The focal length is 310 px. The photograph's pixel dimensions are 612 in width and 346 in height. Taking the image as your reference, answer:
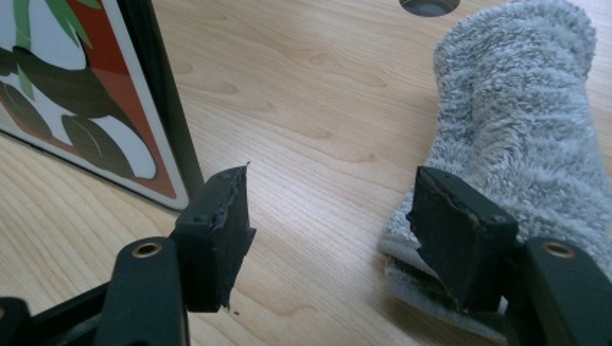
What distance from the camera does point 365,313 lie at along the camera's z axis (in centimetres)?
15.7

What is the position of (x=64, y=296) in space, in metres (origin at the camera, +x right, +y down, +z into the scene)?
(-0.140, 0.071, 0.181)

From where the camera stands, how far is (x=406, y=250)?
0.132 meters

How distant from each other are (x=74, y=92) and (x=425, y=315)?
208mm

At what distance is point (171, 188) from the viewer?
0.178 meters

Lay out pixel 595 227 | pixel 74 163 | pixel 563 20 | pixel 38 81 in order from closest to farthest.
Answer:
pixel 595 227 → pixel 563 20 → pixel 38 81 → pixel 74 163

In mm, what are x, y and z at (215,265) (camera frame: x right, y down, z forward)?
(-20, 21, 70)

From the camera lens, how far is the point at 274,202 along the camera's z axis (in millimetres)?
192

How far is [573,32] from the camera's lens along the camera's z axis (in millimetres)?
133

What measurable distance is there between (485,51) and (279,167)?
0.129m

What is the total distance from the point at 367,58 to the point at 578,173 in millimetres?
167

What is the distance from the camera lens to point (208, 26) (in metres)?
0.282

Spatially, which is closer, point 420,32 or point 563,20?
point 563,20

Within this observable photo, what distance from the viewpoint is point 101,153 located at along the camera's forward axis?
189 mm

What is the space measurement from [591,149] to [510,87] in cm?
3.8

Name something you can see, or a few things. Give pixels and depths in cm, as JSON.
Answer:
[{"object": "towel", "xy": [518, 136], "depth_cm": 12.0}, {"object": "board", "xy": [85, 92], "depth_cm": 15.4}]

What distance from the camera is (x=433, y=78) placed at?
222mm

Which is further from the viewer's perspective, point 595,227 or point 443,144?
point 443,144
